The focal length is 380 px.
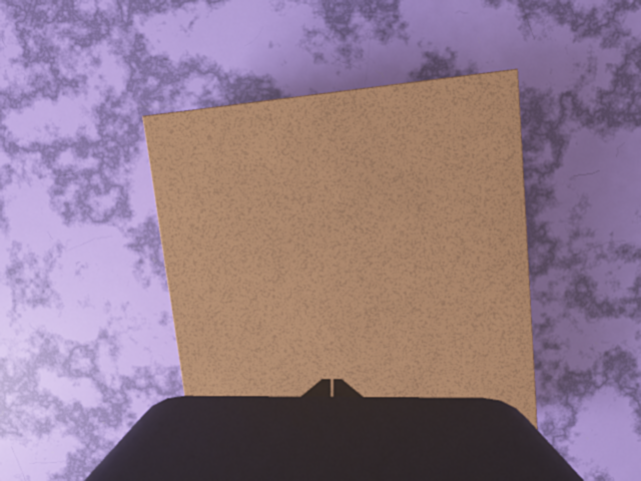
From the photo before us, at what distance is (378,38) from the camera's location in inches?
9.09

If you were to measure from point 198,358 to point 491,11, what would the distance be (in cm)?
25.9

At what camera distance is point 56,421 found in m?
0.27

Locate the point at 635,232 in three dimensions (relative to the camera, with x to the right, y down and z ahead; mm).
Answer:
(193, -5, 236)

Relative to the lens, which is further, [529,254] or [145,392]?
[145,392]

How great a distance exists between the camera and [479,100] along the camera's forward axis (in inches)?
7.30

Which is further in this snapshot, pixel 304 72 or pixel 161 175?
pixel 304 72

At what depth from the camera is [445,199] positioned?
0.19m

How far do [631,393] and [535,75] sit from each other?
210mm

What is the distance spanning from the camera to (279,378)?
0.20m

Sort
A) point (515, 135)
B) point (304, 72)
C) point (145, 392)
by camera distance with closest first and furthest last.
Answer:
point (515, 135), point (304, 72), point (145, 392)

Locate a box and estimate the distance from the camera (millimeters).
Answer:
(351, 242), 196 millimeters

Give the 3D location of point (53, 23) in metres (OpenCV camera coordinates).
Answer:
(-0.166, -0.135, 0.239)

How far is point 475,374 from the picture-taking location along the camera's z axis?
0.656 feet

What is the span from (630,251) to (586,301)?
4.0 centimetres

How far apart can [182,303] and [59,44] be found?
18.4cm

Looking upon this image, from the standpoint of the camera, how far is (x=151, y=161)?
0.644 ft

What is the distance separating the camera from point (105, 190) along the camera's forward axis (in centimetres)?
24.9
